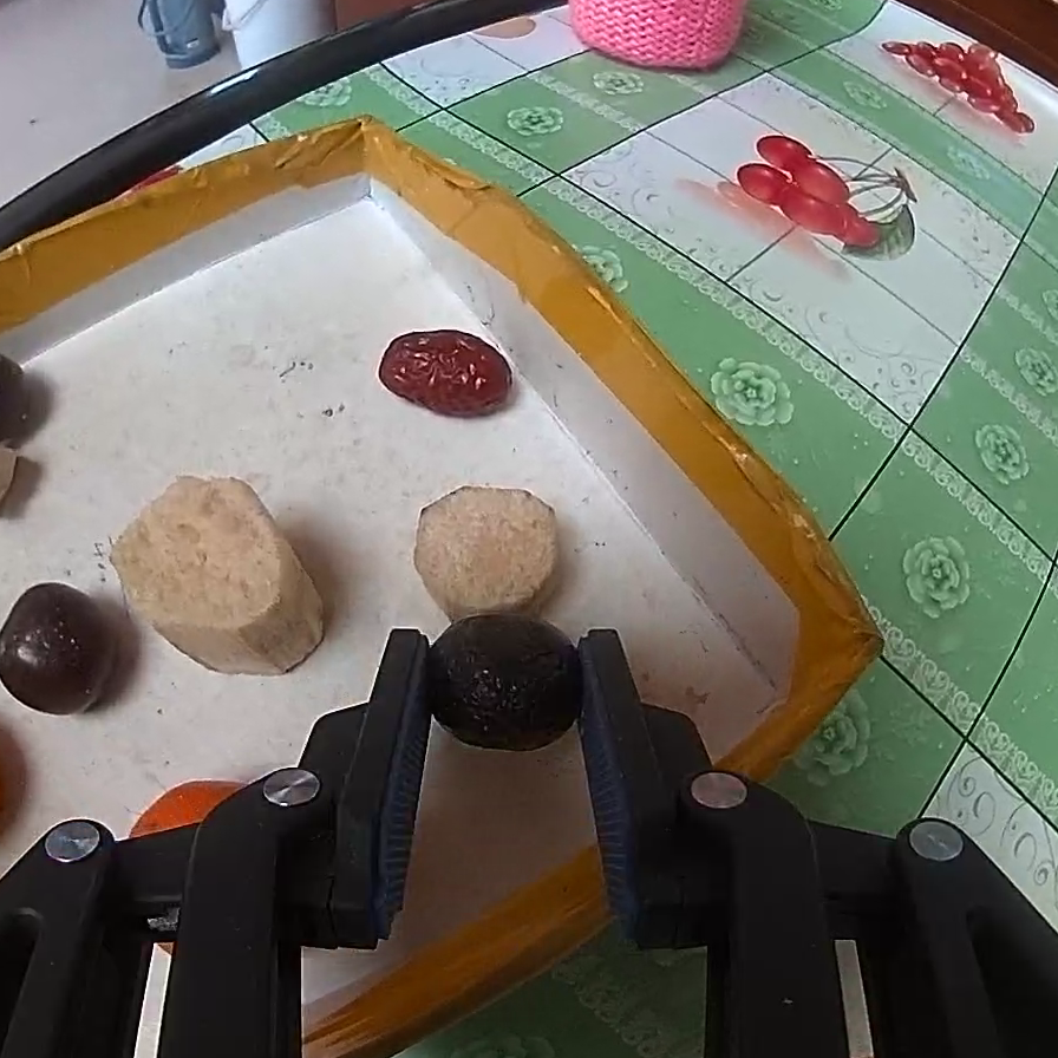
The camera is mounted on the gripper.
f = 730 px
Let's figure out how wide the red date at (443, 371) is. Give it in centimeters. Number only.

1.9

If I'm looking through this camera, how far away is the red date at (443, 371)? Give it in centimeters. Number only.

16.2

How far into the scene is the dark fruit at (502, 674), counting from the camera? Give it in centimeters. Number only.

10.8

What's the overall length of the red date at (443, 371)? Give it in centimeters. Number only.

2.9

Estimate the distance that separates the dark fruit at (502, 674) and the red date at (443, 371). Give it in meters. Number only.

0.077

